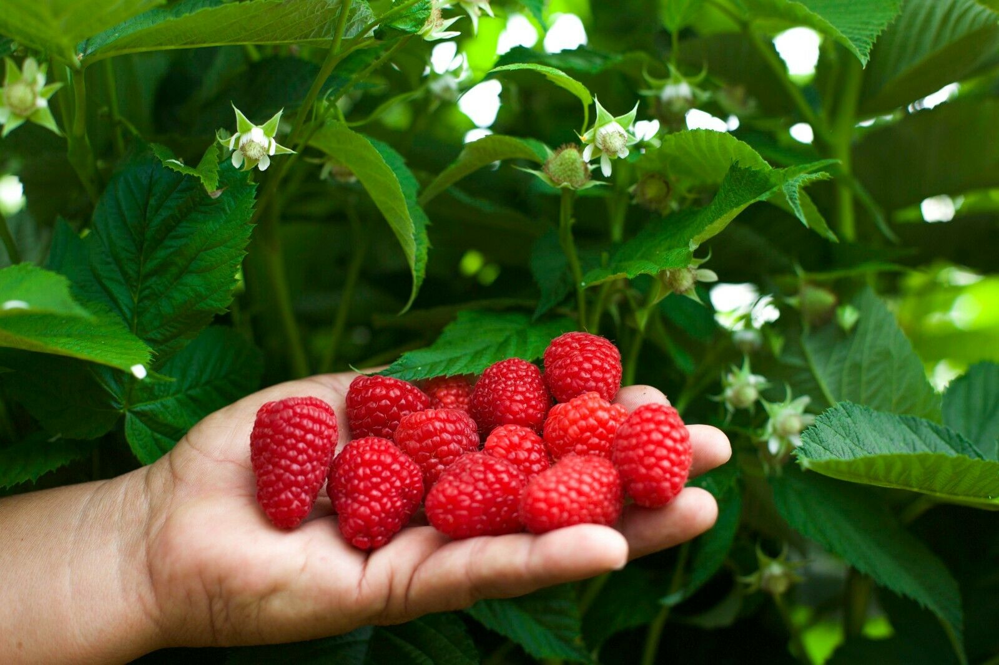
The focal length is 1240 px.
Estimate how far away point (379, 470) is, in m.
0.29
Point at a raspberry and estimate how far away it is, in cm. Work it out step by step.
Location: (292, 456)
Edges: (280, 526), (301, 397)
Size in pixels = sqrt((301 - 280)**2 + (526 - 397)**2) = 131 px
Physical size ~ 3.1 cm
Distance from the camera = focal length * physical size / size in pixels = 1240 * 3.1 / 131 = 29.3 cm
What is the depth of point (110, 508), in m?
0.31
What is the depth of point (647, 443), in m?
0.28
